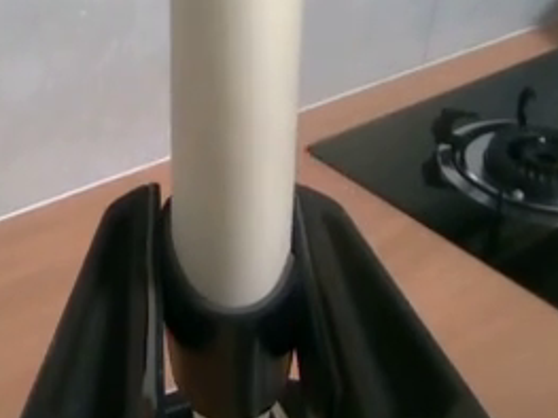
Pixel 102,88 and pixel 556,349: which is further from the camera? Answer in a sentence. Answer: It would be pixel 102,88.
From the camera, how far is pixel 442,251? Use mm. Tell me briefly. Answer: Depth: 635 millimetres.
Where along the depth axis is pixel 35,155, counting from the camera? Use mm. Tell me briefly. Answer: Looks like 632 millimetres.
Is pixel 105,60 or pixel 539,342 the nearer one? Answer in a sentence. Answer: That would be pixel 539,342.
